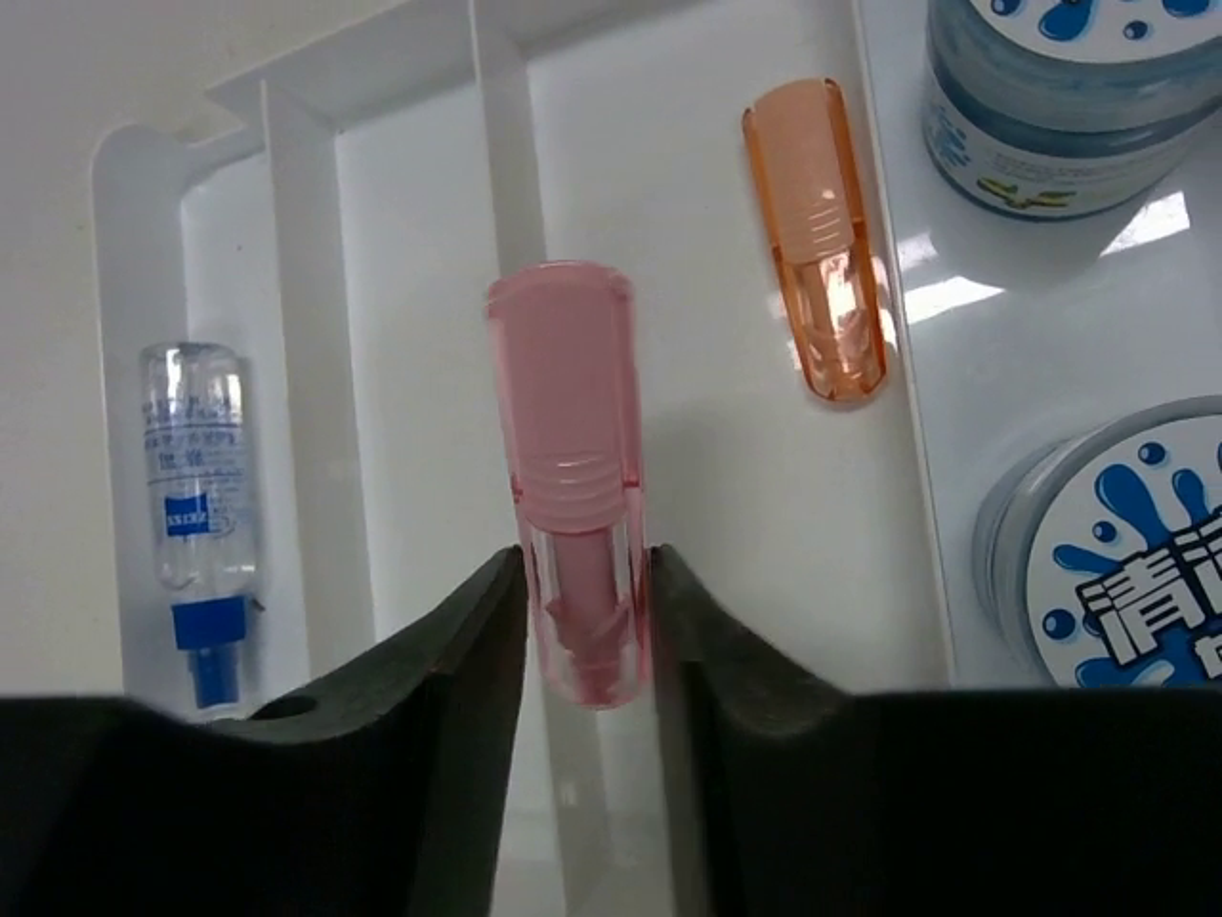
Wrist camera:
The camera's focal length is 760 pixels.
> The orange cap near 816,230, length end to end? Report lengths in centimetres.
8.7 cm
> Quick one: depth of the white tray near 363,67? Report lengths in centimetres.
24.8 cm
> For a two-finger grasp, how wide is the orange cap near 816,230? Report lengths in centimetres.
2.4 cm
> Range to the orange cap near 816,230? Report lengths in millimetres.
196 mm
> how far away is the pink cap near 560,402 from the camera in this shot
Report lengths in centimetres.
14.2 cm
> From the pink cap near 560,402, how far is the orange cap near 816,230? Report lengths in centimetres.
9.6 cm
